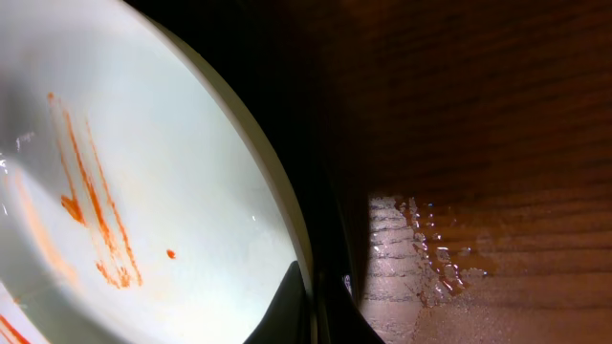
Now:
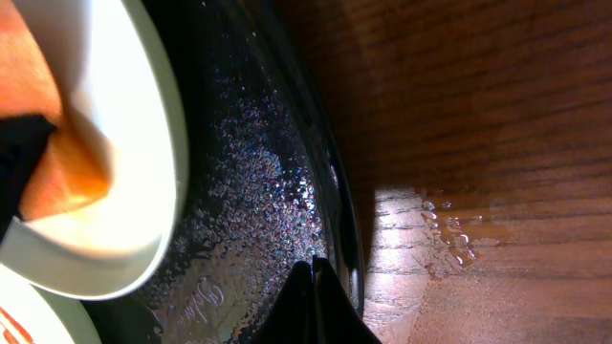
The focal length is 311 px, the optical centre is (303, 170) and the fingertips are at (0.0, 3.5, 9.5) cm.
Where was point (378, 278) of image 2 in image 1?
[372, 305]
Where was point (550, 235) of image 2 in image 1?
[534, 268]
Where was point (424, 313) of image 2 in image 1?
[416, 340]
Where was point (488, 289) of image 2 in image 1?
[477, 317]
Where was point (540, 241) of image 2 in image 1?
[525, 272]
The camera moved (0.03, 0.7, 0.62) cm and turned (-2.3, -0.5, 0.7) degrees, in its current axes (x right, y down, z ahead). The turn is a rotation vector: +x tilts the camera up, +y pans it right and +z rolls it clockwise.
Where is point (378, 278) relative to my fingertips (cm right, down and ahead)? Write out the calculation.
Match in image 1: (372, 305)
Lens distortion: small
With the camera's turn undone = (372, 305) rotated by (2.3, 0.5, -0.7) degrees = (375, 290)
Shift in y = 290 - 278 = 12 px
Pixels from centre = 290 - 170 = 120 px
Depth = (focal length × move down - pixels from centre × move ahead) / shift = (311 × 0.7 - 120 × 0.62) / 12 = (217.7 - 74.4) / 12 = 143.3 / 12 = 11.9 cm
Right of the camera = (x - centre x) × depth / focal length = (378 - 303) × 11.9 / 311 = 2.9 cm
Down from the camera = (y - centre y) × depth / focal length = (278 - 170) × 11.9 / 311 = 4.1 cm
From the fingertips = (right, down, depth) - fingertips = (2.9, 4.1, 11.9) - (0.0, 3.5, 9.5) = (2.9, 0.6, 2.4) cm
Between the fingers? no
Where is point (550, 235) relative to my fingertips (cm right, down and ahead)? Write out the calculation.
Match in image 1: (534, 268)
Lens distortion: small
With the camera's turn undone = (534, 268) rotated by (2.3, 0.5, -0.7) degrees = (537, 252)
Shift in y = 252 - 235 = 17 px
Pixels from centre = 252 - 170 = 82 px
Depth = (focal length × move down - pixels from centre × move ahead) / shift = (311 × 0.7 - 82 × 0.62) / 17 = (217.7 - 50.84) / 17 = 166.86 / 17 = 9.8 cm
Right of the camera = (x - centre x) × depth / focal length = (550 - 303) × 9.8 / 311 = 7.8 cm
Down from the camera = (y - centre y) × depth / focal length = (235 - 170) × 9.8 / 311 = 2.0 cm
From the fingertips = (right, down, depth) - fingertips = (7.8, 2.0, 9.8) - (0.0, 3.5, 9.5) = (7.8, -1.5, 0.3) cm
Between the fingers? no
